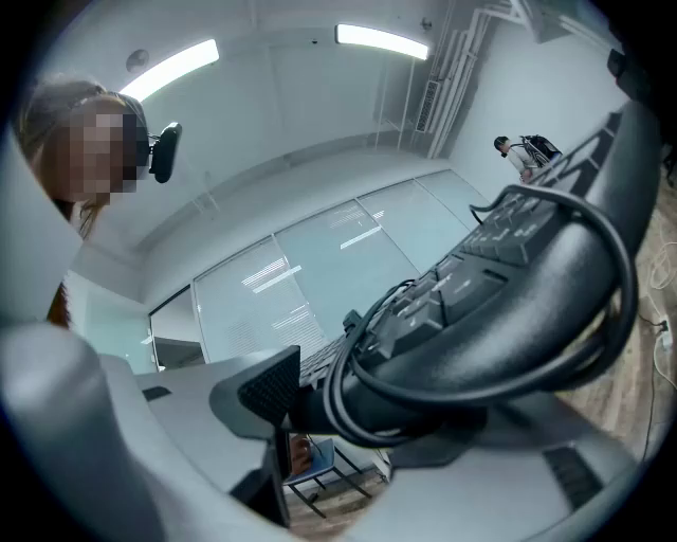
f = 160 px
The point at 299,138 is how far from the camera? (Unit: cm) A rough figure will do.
about 78 cm
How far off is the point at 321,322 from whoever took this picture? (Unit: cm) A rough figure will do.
about 67 cm
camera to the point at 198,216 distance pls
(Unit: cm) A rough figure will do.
about 60 cm
